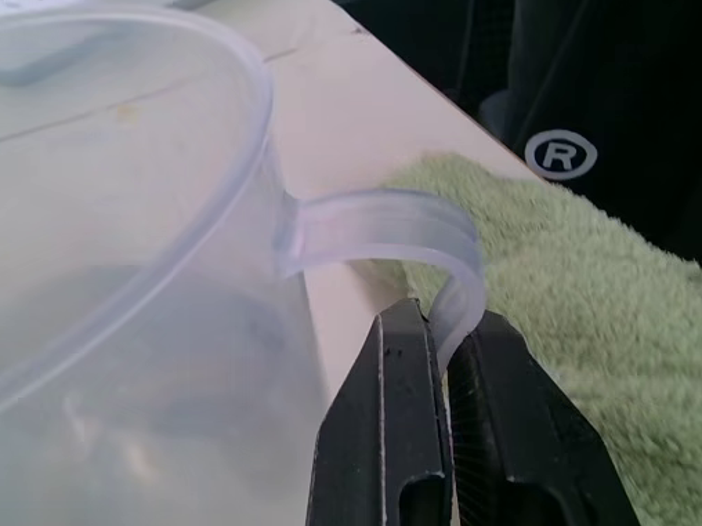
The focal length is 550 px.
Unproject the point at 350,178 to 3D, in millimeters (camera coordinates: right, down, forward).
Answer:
(0, -35, 229)

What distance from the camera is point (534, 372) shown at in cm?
7.0

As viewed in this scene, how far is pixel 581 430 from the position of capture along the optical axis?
6.4cm

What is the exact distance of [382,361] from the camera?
72 millimetres

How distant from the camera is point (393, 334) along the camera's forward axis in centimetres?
7.6

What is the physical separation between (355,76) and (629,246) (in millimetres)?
181

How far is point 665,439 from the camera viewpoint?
0.343ft

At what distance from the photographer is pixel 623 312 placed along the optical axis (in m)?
0.141

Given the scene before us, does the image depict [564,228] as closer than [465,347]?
No

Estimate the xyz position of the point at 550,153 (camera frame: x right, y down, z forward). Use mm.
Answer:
(139, -76, 383)

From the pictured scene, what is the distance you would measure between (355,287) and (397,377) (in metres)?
0.116

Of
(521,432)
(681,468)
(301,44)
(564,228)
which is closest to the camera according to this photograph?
(521,432)

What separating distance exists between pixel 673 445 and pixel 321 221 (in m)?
0.081

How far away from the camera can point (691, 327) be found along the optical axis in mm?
140

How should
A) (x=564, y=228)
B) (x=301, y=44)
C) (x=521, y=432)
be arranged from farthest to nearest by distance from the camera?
(x=301, y=44), (x=564, y=228), (x=521, y=432)

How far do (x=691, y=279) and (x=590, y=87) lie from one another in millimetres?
213

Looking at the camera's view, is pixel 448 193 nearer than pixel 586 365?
No

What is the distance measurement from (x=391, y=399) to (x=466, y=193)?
5.01 inches

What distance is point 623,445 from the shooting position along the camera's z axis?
0.355ft

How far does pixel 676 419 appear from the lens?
0.106 meters

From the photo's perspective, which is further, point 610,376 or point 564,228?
point 564,228

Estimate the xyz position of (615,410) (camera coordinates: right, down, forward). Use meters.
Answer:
(0.055, 0.031, 0.113)

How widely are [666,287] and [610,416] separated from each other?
0.057 meters
